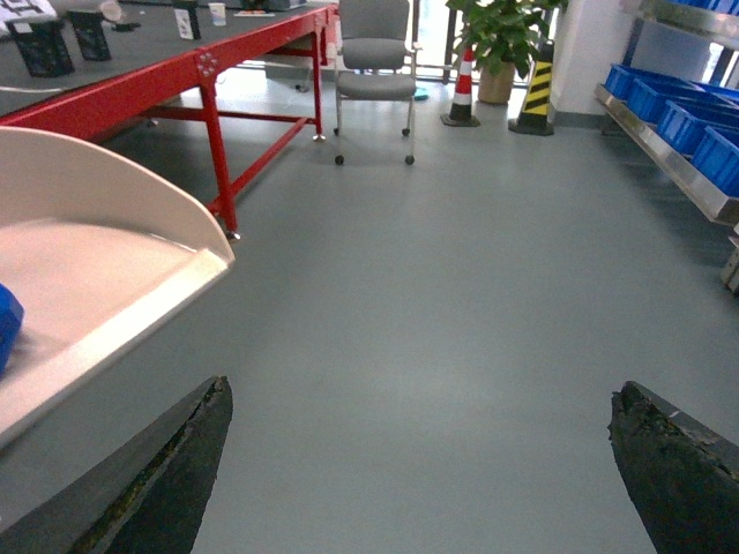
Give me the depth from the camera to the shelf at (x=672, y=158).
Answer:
Its depth is about 2232 mm.
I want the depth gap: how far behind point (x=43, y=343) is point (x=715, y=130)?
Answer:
Depth difference is 1793 mm.
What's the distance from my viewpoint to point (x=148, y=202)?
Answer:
Its depth is about 284 mm.
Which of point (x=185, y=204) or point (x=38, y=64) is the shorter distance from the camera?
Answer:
That would be point (x=185, y=204).
